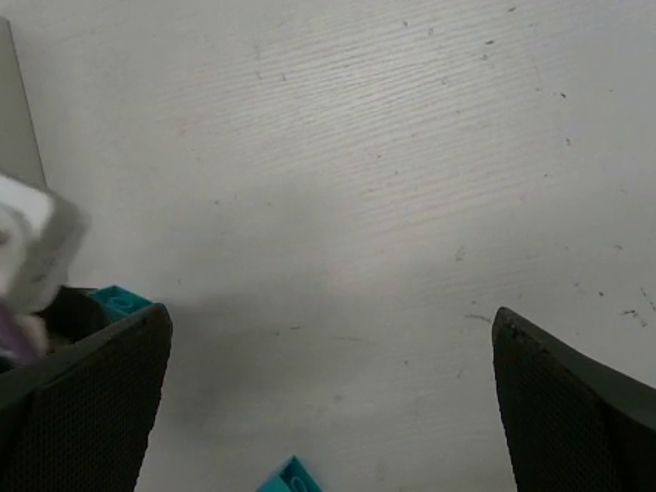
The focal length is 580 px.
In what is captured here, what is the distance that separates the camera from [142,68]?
0.40 meters

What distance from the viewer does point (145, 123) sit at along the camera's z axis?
397 millimetres

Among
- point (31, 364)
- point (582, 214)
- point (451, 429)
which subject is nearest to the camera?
point (31, 364)

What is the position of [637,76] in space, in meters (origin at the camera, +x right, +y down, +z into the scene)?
(0.172, -0.094, 0.313)

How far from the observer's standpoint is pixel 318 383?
1.212 feet

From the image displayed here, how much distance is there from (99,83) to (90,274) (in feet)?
0.43

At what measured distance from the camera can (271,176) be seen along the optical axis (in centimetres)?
37.4

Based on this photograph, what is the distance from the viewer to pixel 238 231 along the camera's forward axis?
0.38 metres

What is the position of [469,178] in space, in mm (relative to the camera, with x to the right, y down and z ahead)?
(84, -40, 340)

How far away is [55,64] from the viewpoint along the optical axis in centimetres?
41.5

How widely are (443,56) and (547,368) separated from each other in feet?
0.90

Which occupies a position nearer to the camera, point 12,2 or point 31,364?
point 31,364

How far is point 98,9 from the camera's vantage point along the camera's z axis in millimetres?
404

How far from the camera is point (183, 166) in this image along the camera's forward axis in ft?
1.28

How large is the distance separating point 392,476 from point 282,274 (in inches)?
5.70

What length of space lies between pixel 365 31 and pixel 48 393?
311 mm

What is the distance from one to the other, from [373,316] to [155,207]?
16.5cm

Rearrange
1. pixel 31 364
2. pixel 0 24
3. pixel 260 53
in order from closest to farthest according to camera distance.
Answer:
pixel 31 364 → pixel 260 53 → pixel 0 24

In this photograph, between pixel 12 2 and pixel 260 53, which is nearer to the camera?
pixel 260 53

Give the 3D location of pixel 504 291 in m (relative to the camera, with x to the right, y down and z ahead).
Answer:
(0.104, 0.027, 0.336)

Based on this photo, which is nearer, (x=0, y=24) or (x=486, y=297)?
(x=486, y=297)

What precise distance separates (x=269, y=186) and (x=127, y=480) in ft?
0.87

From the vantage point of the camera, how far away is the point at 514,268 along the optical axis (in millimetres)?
334
